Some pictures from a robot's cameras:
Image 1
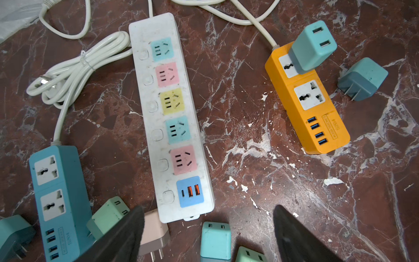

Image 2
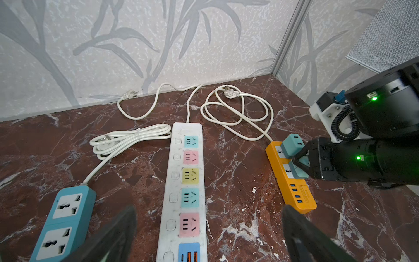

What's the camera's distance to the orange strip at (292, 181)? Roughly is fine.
Approx. 330 mm.

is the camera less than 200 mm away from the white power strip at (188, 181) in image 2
No.

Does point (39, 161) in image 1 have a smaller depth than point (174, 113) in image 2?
Yes.

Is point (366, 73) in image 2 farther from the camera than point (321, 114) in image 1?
Yes.

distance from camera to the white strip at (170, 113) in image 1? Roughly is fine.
Approx. 222 mm.

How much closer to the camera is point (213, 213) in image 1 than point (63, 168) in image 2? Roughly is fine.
92 mm.

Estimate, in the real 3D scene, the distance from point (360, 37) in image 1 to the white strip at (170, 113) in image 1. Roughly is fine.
Approx. 344 mm.

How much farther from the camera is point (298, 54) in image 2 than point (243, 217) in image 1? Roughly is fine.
404 mm.

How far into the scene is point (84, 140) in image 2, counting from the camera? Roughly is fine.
Approx. 369 mm.

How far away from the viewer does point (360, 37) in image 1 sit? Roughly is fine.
Approx. 252 mm.

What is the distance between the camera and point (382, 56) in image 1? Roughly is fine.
Approx. 245 mm.

